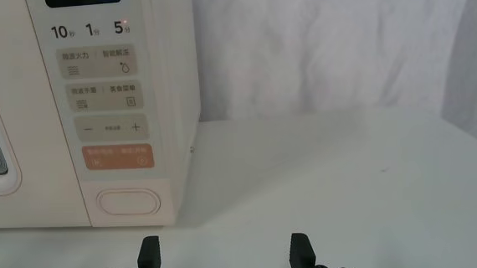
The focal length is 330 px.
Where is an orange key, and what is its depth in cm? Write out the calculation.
Location: (117, 157)
Endpoints: (84, 158), (152, 155)
Size in pixels = √((152 − 84)² + (158 − 155)²) = 68 px
Real size ≈ 5.7 cm
Depth = focal length × real size / size in pixels = 330 × 5.7 / 68 = 27.7 cm
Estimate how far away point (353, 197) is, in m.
0.340
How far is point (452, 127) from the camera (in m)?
0.462
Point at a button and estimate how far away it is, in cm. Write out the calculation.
Location: (128, 201)
Endpoints: (98, 203), (159, 200)
Size in pixels = √((159 − 98)² + (203 − 200)²) = 61 px
Real size ≈ 5.5 cm
Depth = focal length × real size / size in pixels = 330 × 5.5 / 61 = 29.8 cm
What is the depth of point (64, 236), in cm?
31.4
